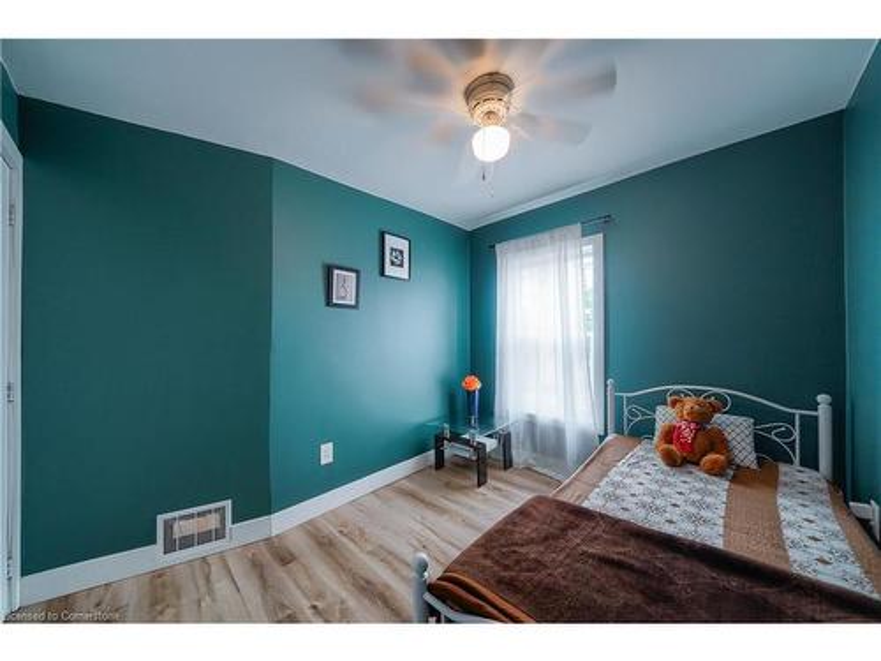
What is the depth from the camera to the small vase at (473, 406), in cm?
297.7
